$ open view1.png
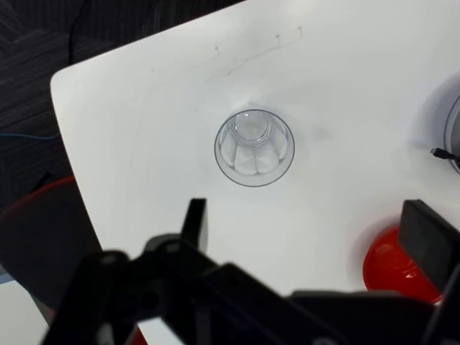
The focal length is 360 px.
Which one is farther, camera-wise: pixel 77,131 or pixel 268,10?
pixel 77,131
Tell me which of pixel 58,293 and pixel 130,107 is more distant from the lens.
pixel 58,293
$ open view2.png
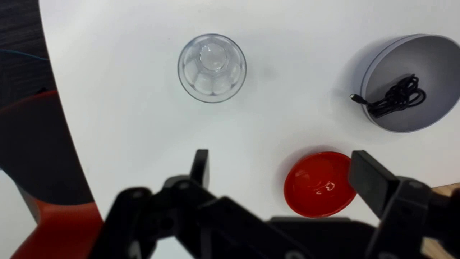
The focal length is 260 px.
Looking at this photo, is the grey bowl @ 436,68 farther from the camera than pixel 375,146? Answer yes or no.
no
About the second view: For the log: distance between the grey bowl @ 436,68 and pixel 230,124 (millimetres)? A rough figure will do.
395
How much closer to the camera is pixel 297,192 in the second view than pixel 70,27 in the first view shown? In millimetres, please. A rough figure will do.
738
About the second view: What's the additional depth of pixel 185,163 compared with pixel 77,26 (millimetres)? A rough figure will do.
116
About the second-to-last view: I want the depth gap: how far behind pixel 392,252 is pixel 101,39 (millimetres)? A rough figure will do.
722
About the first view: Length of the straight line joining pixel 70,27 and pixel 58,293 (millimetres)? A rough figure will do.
928
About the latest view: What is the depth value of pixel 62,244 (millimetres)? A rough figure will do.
968
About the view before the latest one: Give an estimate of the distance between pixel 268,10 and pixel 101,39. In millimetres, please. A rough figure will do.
1025
